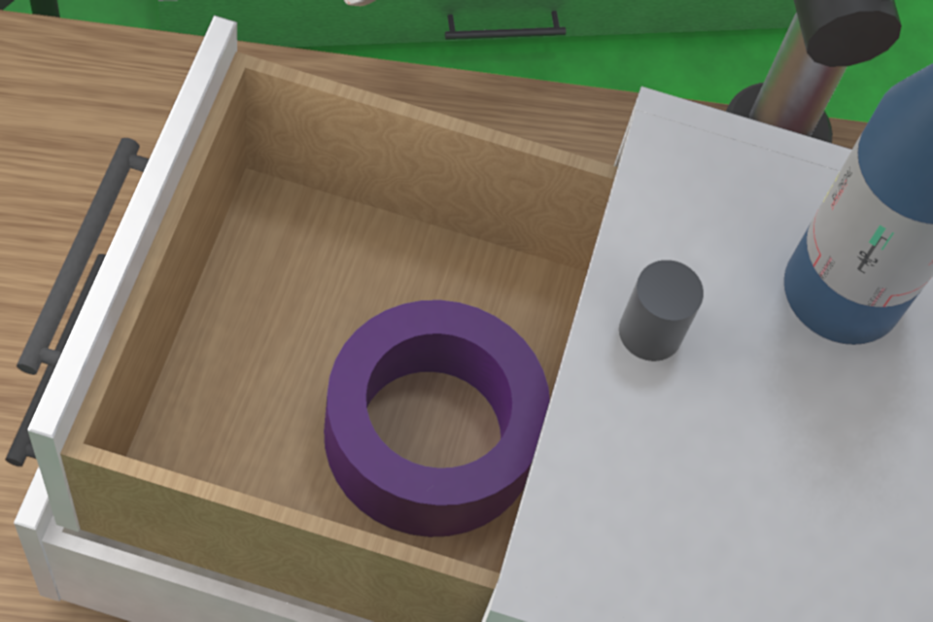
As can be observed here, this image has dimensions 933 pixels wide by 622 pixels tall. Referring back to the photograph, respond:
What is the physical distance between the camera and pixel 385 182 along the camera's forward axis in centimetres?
95.7

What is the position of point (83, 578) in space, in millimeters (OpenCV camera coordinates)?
(-215, 150, 957)

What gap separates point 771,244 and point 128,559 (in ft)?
1.24

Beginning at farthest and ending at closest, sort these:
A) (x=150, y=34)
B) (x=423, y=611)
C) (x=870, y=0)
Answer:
1. (x=150, y=34)
2. (x=870, y=0)
3. (x=423, y=611)

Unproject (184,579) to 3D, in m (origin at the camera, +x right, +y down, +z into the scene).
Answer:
(-0.152, 0.144, 0.916)

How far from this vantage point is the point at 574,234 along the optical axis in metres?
0.95

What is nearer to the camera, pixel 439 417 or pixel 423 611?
pixel 423 611

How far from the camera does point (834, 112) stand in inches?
89.09

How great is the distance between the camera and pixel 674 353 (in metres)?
0.80

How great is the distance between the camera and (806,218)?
2.772 ft

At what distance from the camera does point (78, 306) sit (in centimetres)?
101.9

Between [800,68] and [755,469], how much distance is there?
408 millimetres

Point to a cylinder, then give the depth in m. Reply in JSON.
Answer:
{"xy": [660, 310], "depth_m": 0.763}

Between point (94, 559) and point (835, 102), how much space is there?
61.93 inches

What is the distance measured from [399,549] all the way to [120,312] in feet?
0.58

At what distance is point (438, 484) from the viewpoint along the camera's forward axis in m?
0.86

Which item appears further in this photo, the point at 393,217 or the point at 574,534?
the point at 393,217

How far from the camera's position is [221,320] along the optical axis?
94.0 cm
